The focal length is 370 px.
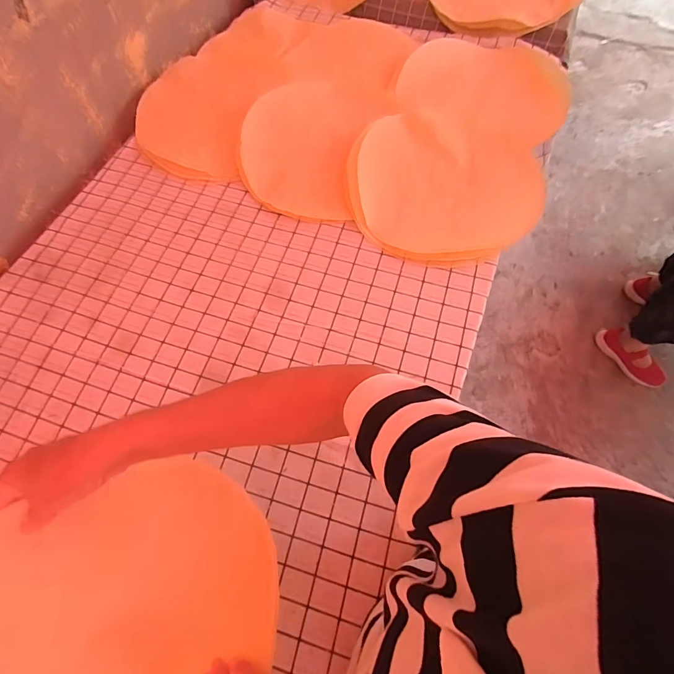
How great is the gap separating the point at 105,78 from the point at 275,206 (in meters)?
0.461

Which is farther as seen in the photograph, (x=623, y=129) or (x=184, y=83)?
(x=623, y=129)

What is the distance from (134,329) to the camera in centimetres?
61.5

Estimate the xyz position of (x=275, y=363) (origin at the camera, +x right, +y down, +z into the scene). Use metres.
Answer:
(-0.097, 0.042, 0.593)

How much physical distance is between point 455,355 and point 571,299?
1.153 meters

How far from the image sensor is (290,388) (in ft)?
1.050

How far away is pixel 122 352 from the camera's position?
599 mm

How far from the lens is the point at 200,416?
1.034 ft

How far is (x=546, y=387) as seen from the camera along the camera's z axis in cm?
134.3

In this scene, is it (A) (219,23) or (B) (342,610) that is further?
(A) (219,23)

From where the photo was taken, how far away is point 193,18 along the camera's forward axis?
3.004 feet

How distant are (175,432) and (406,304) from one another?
0.432 metres

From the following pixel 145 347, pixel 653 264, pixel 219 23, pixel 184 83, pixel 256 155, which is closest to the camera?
pixel 145 347

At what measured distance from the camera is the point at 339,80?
817 mm

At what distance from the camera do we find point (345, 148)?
75.3 cm

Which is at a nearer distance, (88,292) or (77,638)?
(77,638)

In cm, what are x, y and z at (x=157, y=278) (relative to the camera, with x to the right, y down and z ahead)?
(-31.5, -10.2, 65.1)

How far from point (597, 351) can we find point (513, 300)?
344mm

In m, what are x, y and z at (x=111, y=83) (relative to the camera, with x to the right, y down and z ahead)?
(-0.476, -0.534, 0.786)

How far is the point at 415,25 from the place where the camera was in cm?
96.1

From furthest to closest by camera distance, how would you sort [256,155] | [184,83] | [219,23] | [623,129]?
[623,129] > [219,23] > [184,83] > [256,155]

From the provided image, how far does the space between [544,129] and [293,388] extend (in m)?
0.805

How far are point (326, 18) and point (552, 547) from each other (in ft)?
3.932
